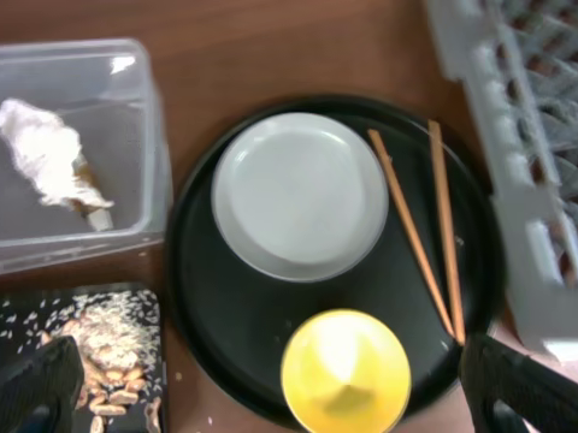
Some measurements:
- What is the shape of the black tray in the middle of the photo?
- The black tray is round.
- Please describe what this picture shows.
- A white dish, a yellow dish and a pair of chopsticks rest on a round black tray on a brown wooden surface, with a clear bin, a speckled tray and a grey rack around it.
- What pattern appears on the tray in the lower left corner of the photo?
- Black and white speckles
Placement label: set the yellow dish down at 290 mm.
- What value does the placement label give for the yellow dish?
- The placement label gives a value of 290 mm.
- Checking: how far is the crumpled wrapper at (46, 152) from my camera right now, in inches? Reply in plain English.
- The crumpled wrapper at (46, 152) sits 15.9 inches from the camera.
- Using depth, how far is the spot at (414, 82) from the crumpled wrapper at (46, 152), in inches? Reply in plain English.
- The spot at (414, 82) and the crumpled wrapper at (46, 152) are 17.0 inches apart.
